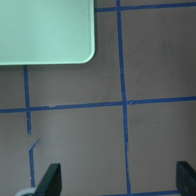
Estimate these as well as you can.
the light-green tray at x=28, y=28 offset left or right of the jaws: 20.1 centimetres left.
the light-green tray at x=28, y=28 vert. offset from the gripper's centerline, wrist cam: 19.9 centimetres up.
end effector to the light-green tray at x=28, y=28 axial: 33.2 centimetres.
